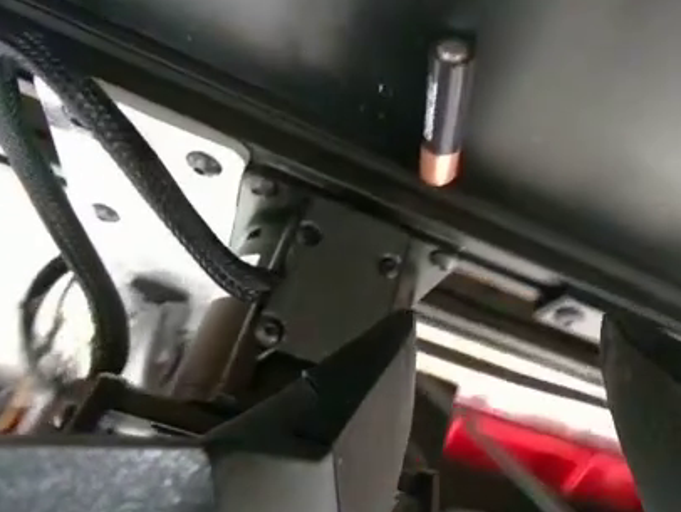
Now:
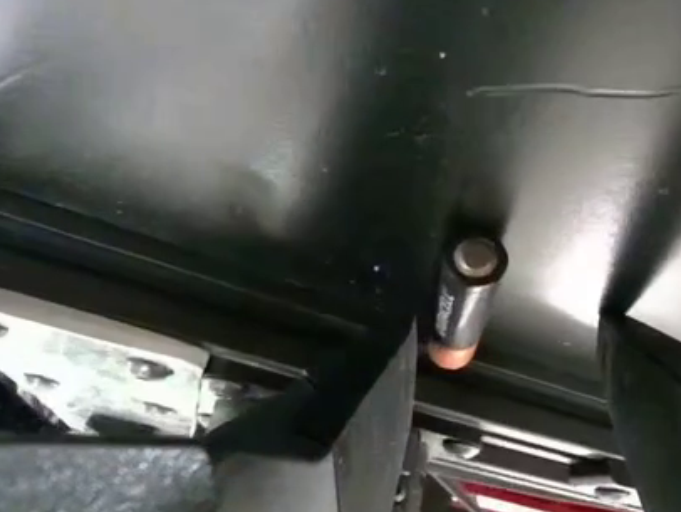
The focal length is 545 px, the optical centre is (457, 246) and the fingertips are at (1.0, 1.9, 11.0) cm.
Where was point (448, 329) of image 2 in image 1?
[434, 129]
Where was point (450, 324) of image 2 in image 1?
[435, 122]
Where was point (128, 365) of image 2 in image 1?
[189, 158]
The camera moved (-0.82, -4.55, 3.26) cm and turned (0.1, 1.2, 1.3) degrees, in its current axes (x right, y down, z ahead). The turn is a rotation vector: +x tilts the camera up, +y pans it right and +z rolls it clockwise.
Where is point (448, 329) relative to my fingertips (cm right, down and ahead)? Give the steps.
Same point in image 1: (434, 129)
Lens distortion: small
Corrected for the turn = (434, 129) rotated by (-0.1, -1.2, -1.3) degrees = (420, 131)
Shift in y = 131 − 329 = -198 px
Pixels from centre = 131 − 246 = -115 px
Depth = (focal length × move down − pixels from centre × move ahead) ÷ shift = (545 × (-4.55) − (-115) × 3.26) ÷ (-198) = (-2479.75 − (-374.9)) ÷ (-198) = -2104.85 ÷ (-198) = 10.6 cm
Right of the camera = (x − centre x) × depth ÷ focal length = (448 − 457) × 10.6 ÷ 545 = -0.2 cm
Down from the camera = (y − centre y) × depth ÷ focal length = (329 − 246) × 10.6 ÷ 545 = 1.6 cm
Offset = (right, down, depth) − fingertips = (-0.2, 1.6, 10.6) − (1.0, 1.9, 11.0) = (-1.2, -0.3, -0.4) cm
Between the fingers? yes
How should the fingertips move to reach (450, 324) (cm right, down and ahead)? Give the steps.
Same point in image 1: (435, 122)
Lens distortion: small
Corrected for the turn = (435, 122) rotated by (-0.1, -1.2, -1.3) degrees = (421, 124)
Shift in y = 124 − 324 = -200 px
Pixels from centre = 124 − 246 = -122 px
Depth = (focal length × move down − pixels from centre × move ahead) ÷ shift = (545 × (-4.55) − (-122) × 3.26) ÷ (-200) = (-2479.75 − (-397.72)) ÷ (-200) = -2082.03 ÷ (-200) = 10.4 cm
Right of the camera = (x − centre x) × depth ÷ focal length = (450 − 457) × 10.4 ÷ 545 = -0.1 cm
Down from the camera = (y − centre y) × depth ÷ focal length = (324 − 246) × 10.4 ÷ 545 = 1.5 cm
Offset = (right, down, depth) − fingertips = (-0.1, 1.5, 10.4) − (1.0, 1.9, 11.0) = (-1.1, -0.4, -0.6) cm
Between the fingers? yes
